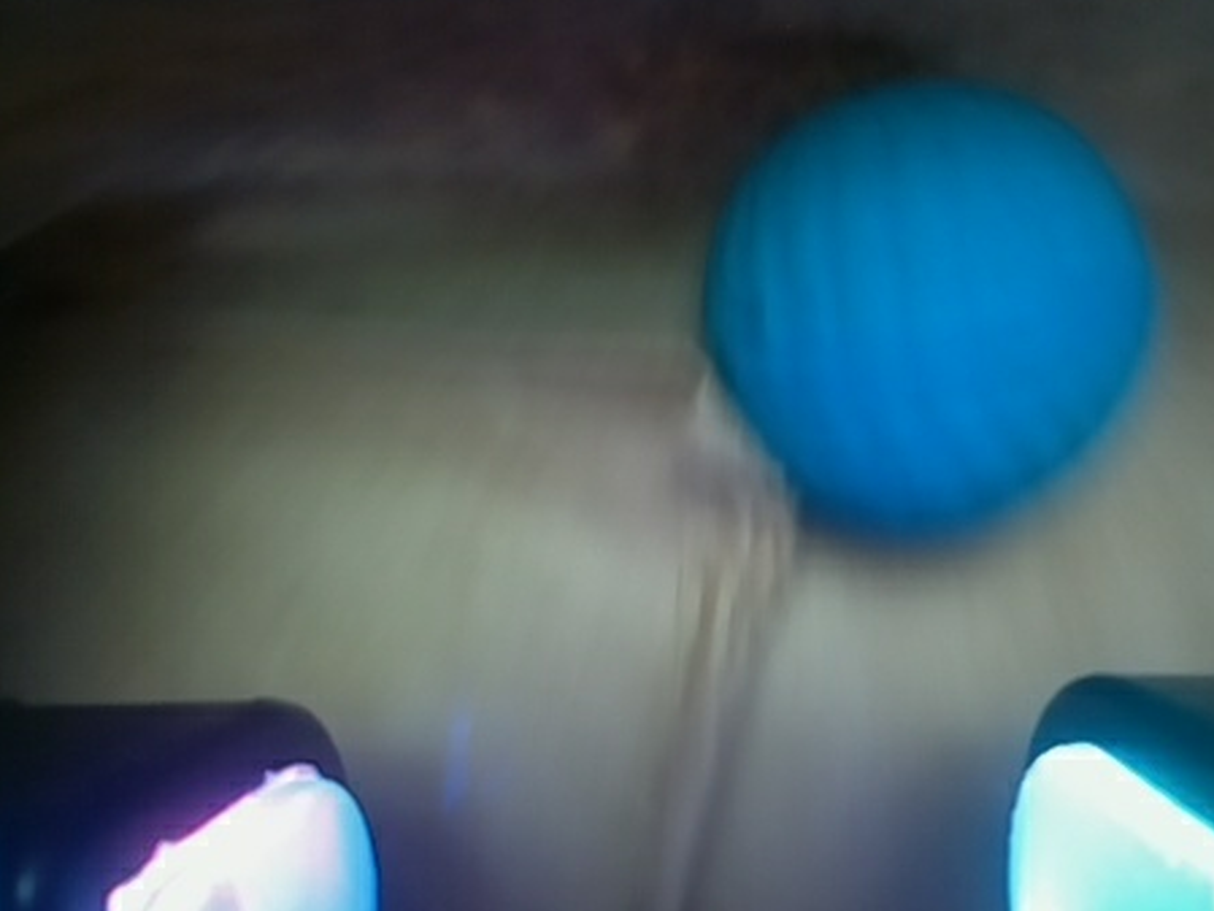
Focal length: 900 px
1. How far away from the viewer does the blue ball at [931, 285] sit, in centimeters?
~6.9 cm
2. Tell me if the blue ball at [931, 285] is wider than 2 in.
No
